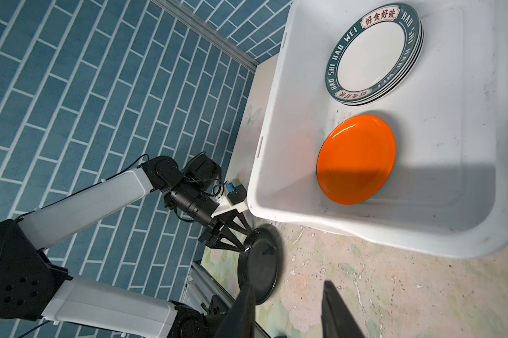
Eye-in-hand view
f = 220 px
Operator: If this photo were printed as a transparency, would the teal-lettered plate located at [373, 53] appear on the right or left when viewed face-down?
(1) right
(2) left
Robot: (2)
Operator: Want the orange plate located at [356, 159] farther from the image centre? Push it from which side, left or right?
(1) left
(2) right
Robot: (1)
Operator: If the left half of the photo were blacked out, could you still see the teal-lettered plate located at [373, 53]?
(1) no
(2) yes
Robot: (2)
